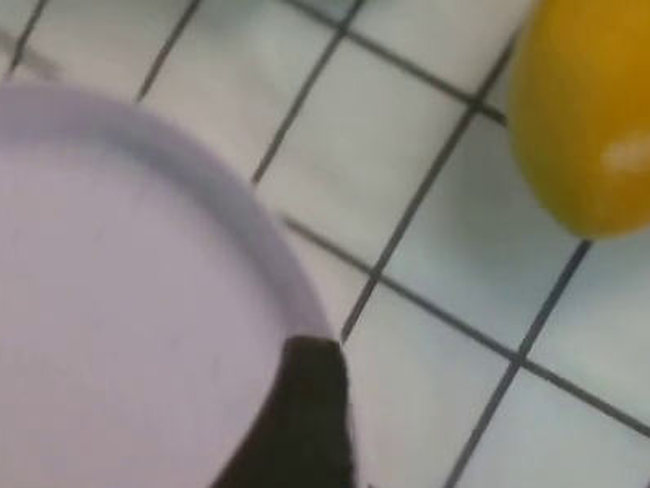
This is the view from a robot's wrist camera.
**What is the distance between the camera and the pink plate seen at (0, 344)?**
~0.272 meters

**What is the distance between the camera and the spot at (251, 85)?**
~0.252 meters

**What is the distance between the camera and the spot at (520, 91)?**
~0.209 meters

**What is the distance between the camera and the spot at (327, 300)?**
~0.250 meters

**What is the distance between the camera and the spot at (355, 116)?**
~0.245 meters

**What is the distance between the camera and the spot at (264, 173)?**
~0.252 meters

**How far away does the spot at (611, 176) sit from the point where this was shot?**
~0.198 meters

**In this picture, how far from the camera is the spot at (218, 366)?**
~0.255 meters

